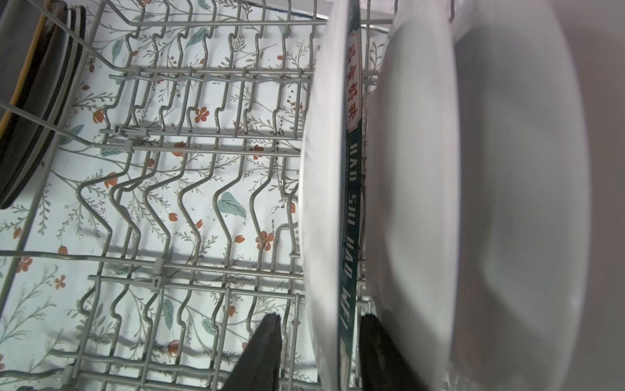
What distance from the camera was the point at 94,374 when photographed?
22.6cm

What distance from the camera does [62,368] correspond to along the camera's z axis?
0.766 ft

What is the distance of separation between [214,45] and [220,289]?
240 millimetres

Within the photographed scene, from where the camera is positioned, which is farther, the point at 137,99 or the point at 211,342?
the point at 137,99

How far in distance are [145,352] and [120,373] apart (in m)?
0.026

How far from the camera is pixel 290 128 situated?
0.250 metres

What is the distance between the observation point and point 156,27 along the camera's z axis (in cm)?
29.9

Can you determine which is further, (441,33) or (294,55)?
(294,55)

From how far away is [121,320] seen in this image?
23.4cm

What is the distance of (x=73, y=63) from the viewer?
27.4cm

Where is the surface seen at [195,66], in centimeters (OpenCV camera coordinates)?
(-12.8, -13.4, 28.0)

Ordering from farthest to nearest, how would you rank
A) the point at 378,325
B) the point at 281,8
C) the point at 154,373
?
the point at 281,8 → the point at 154,373 → the point at 378,325

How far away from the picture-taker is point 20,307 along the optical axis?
9.84 inches

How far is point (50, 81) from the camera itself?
10.10 inches

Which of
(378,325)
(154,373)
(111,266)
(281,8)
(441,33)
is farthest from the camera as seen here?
(281,8)

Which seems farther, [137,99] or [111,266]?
[137,99]

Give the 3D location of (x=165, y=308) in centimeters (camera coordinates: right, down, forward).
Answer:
(-12.7, 9.0, 23.2)

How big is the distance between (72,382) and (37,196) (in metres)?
0.157

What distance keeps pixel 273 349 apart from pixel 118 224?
0.801 ft

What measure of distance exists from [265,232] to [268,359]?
164mm

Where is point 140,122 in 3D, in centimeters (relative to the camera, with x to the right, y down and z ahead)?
(-18.1, -7.3, 27.4)

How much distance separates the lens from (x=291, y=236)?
21.7 cm

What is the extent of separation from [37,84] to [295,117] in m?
0.249
